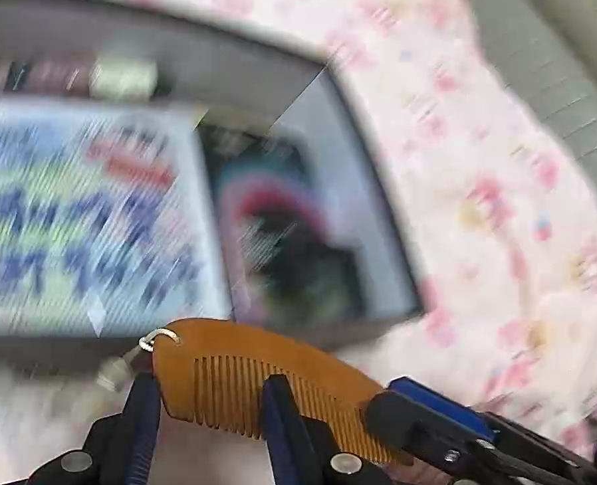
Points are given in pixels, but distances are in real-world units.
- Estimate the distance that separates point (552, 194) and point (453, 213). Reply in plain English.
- Roughly 30.0 centimetres in a straight line.
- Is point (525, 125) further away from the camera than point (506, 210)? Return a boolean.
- true
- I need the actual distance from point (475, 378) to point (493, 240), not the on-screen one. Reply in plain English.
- Roughly 21.7 centimetres in a straight line.
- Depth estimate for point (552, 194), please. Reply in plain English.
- Roughly 67.6 centimetres from the viewpoint.
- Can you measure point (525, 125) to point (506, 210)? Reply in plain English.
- Just about 27.8 centimetres.
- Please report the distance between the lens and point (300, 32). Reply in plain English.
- The camera is 64.5 centimetres from point (300, 32).
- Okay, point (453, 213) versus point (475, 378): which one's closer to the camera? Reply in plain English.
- Point (475, 378) is the nearer one.
